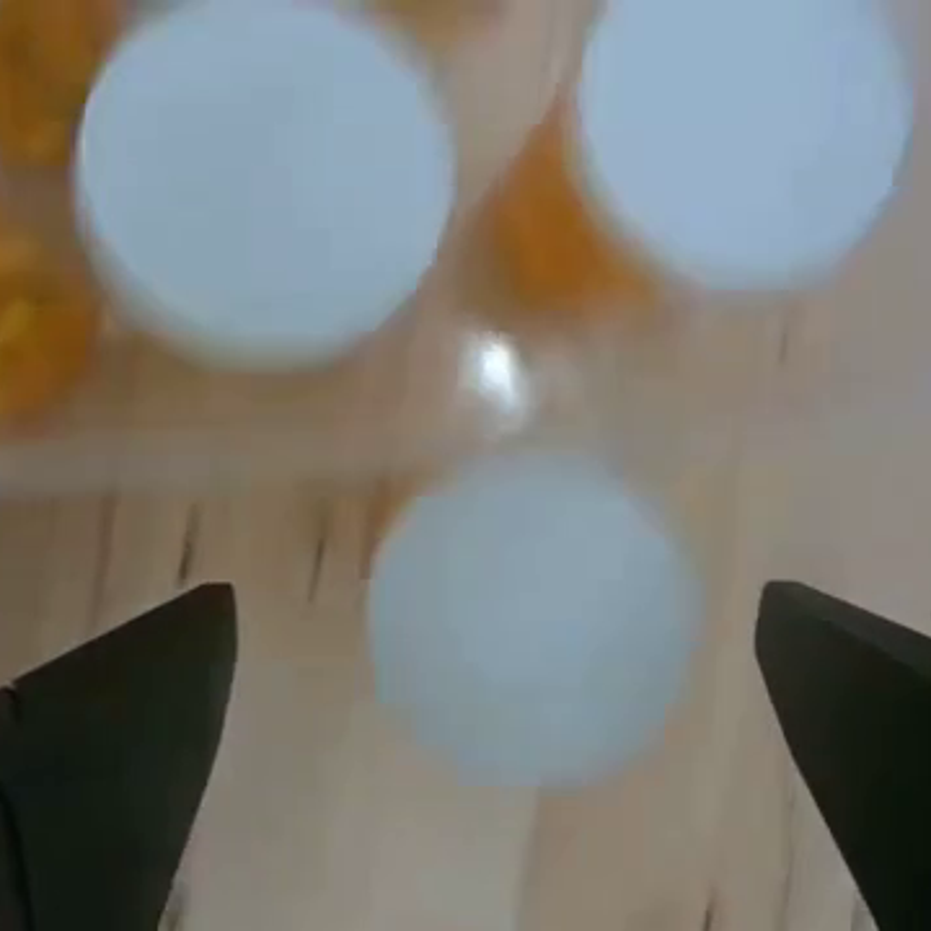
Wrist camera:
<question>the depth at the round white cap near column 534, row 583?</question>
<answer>110 mm</answer>
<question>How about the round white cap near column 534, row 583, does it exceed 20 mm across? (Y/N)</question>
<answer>Y</answer>
